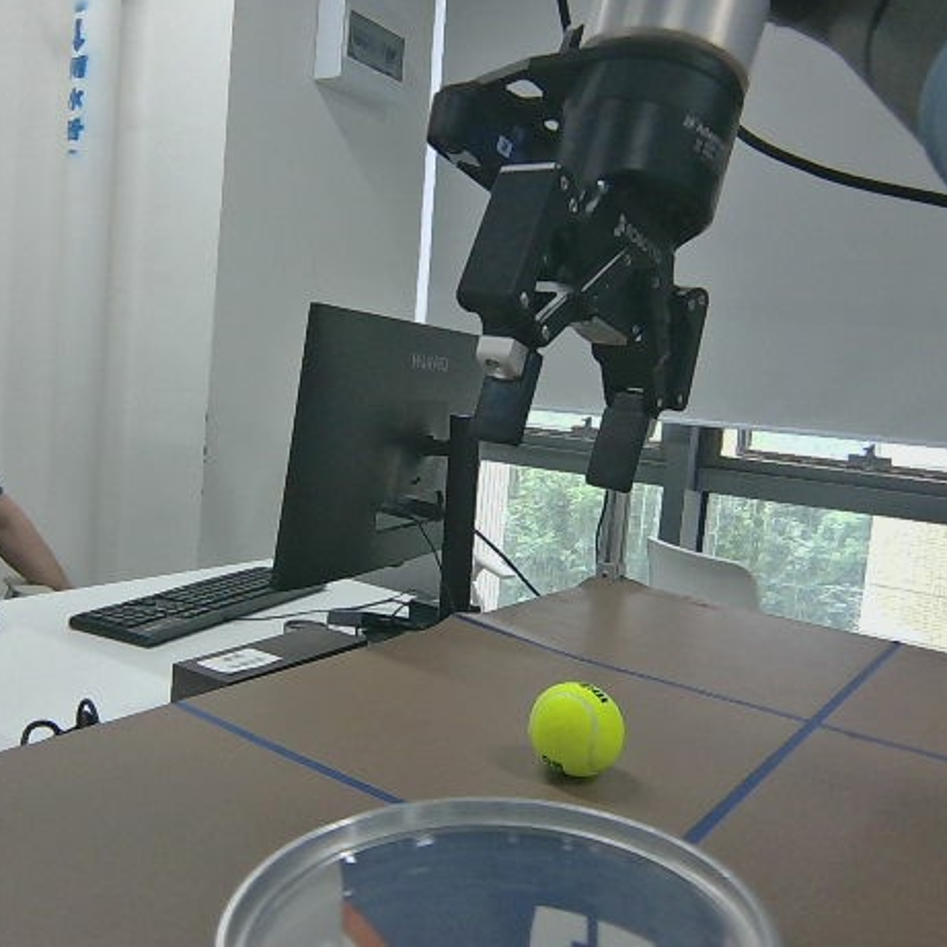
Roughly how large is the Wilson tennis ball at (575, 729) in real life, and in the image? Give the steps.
True size: about 6.8 cm
Edge pixels: (528, 729), (623, 729)
Size in pixels = 623 - 528 = 95 px
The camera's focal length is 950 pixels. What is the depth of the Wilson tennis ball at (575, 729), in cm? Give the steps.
Depth = focal length * true size / size in pixels = 950 * 6.8 / 95 = 68.0 cm
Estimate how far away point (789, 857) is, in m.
0.603
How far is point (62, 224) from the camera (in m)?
2.540
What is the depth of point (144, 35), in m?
2.454
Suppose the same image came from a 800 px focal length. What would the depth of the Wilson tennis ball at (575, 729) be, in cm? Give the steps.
Depth = focal length * true size / size in pixels = 800 * 6.8 / 95 = 57.3 cm
